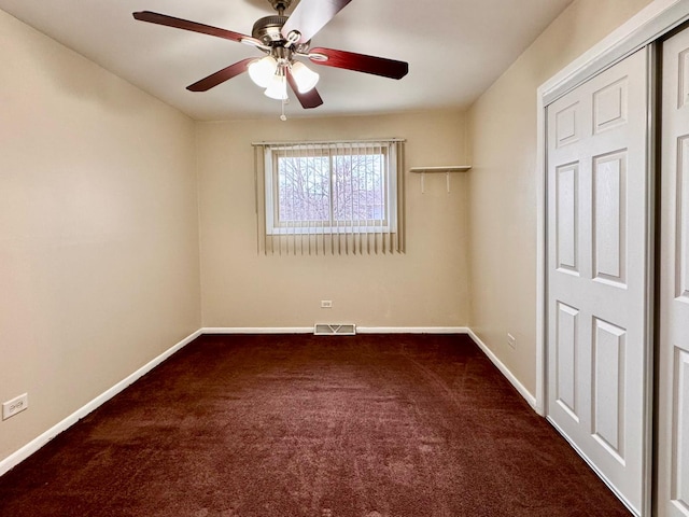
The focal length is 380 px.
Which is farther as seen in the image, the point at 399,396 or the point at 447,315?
the point at 447,315

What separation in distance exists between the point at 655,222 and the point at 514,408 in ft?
5.11

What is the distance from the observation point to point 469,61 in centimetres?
279

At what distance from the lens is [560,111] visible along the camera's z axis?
2.14 m

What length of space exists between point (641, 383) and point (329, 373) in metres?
2.20

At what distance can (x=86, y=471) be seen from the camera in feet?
6.44

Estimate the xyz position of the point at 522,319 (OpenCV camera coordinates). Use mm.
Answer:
(1290, 440, 2729)

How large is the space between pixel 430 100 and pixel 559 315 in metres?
2.43

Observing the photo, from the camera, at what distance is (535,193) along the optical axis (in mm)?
2471

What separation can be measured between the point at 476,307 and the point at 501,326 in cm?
77

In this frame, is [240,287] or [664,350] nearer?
[664,350]

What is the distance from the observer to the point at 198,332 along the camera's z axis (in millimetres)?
4359

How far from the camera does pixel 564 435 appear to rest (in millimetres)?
2188

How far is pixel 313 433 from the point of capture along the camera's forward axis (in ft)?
7.53

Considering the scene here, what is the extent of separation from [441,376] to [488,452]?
1.05 m

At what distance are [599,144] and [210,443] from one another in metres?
2.61

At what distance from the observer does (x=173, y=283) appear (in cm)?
378

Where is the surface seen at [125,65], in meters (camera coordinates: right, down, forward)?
(-1.59, -1.40, 2.73)

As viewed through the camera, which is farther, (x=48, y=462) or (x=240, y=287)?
(x=240, y=287)

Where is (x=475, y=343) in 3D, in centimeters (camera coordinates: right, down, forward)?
(136, 88, 393)

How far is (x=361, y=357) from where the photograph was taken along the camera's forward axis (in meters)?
3.62

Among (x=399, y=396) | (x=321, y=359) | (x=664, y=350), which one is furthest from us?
(x=321, y=359)

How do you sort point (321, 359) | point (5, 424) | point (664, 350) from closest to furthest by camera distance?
1. point (664, 350)
2. point (5, 424)
3. point (321, 359)
